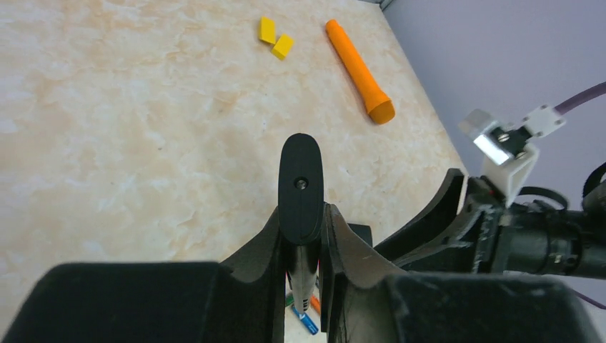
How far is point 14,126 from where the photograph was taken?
0.292 m

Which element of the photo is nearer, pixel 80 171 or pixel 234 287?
pixel 234 287

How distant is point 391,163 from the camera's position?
0.586 m

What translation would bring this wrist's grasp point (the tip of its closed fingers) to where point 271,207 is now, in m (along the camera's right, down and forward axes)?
(-0.048, 0.029, 0.262)

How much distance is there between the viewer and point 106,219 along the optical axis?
1.000 ft

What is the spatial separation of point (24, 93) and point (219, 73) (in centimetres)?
22.0

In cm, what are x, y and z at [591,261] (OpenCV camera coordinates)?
(22.2, 7.1, 23.9)

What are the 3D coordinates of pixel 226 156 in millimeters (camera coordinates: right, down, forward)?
(-106, -19, 403)

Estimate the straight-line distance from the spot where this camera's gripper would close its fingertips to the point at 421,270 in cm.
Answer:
16.9

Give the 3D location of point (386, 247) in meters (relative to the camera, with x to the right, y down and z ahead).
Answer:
(0.081, 0.078, 0.317)

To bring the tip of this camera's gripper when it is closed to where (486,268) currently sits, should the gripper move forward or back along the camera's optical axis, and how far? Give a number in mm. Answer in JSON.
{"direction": "forward", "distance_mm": 99}

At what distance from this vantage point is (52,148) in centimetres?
30.2

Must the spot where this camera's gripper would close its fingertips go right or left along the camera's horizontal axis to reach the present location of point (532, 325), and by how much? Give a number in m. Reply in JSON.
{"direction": "right", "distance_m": 0.023}

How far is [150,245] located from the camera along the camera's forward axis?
1.041 feet

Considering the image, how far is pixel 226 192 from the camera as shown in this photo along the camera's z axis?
384 millimetres

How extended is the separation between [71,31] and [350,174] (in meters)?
0.417

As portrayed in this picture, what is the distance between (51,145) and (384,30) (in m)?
0.730

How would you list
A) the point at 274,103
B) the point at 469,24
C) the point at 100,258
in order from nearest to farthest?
the point at 100,258
the point at 274,103
the point at 469,24

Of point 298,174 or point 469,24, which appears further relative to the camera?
point 469,24

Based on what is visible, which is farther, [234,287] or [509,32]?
[509,32]

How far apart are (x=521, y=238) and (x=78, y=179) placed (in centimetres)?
40.7

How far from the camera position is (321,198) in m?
0.100

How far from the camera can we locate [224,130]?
0.416 metres

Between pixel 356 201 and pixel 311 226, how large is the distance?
411mm

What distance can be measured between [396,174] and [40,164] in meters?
0.514

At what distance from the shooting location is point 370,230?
0.483 m

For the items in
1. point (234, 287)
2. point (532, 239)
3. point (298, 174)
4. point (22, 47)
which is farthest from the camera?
point (22, 47)
